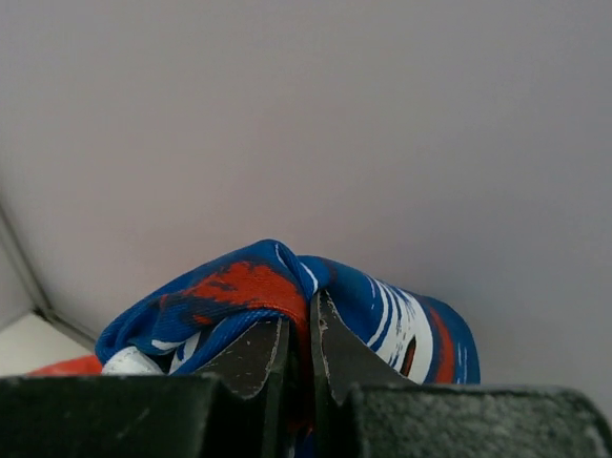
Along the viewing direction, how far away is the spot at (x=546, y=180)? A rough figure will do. About 26 centimetres
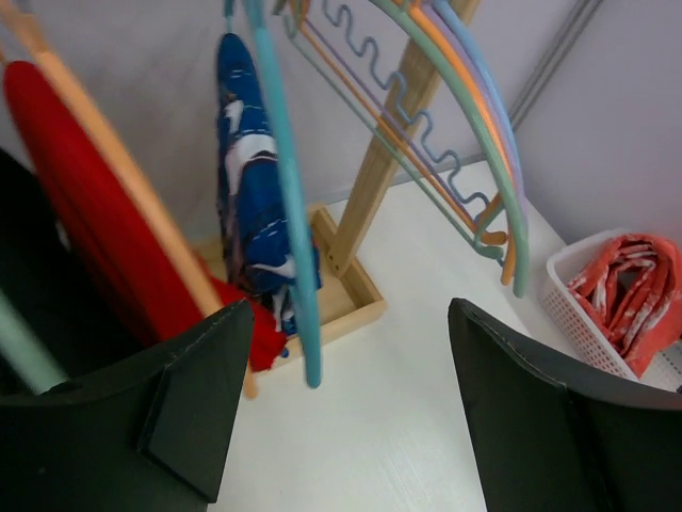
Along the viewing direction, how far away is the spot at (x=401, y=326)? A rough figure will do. About 73 centimetres
